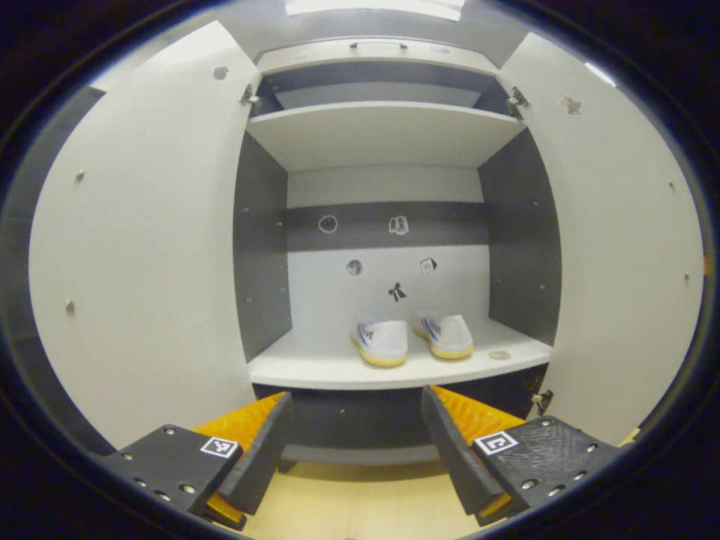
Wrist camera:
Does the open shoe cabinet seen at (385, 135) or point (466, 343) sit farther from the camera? It would be the open shoe cabinet seen at (385, 135).
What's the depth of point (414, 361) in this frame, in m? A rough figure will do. Roughly 0.36 metres.
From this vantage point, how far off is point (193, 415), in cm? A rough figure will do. About 16 centimetres.
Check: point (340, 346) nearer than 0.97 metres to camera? Yes.
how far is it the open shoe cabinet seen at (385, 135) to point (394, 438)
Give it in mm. Estimated: 688 millimetres.
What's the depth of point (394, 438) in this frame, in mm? Its depth is about 361 millimetres.
